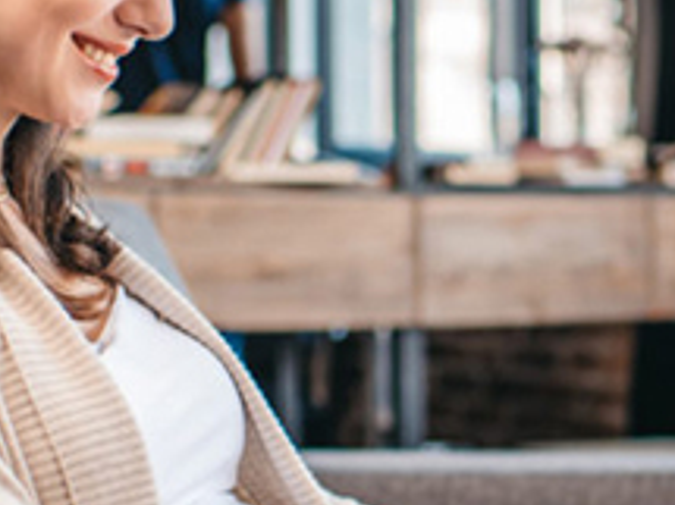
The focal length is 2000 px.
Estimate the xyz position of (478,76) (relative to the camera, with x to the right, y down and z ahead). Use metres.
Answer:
(0.38, -0.47, 5.37)

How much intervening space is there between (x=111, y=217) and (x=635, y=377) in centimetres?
194

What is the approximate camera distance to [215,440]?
142 cm

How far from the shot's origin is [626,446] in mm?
3136

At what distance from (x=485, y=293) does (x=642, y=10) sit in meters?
0.92

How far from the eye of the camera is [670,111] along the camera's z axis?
11.8 ft

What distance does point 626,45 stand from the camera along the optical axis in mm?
3910

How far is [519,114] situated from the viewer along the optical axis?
4.77 meters

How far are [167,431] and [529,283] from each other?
1620mm

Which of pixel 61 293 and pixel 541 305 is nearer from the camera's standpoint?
pixel 61 293

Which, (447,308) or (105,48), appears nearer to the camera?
(105,48)

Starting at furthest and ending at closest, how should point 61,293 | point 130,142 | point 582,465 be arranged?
point 130,142 → point 582,465 → point 61,293

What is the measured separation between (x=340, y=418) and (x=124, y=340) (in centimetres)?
333

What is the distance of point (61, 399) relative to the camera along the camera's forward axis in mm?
1238

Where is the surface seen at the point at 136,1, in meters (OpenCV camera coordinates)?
(-0.14, -0.17, 1.41)

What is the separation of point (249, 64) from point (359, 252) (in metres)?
0.90

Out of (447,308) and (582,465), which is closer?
(582,465)

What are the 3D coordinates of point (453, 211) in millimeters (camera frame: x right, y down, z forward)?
(166, -58, 2873)

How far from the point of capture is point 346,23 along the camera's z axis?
17.9ft

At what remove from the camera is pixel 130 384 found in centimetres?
136

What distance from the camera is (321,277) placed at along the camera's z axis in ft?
9.17

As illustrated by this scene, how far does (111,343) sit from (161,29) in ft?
0.73

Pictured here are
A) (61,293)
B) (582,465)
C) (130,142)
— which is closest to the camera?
(61,293)
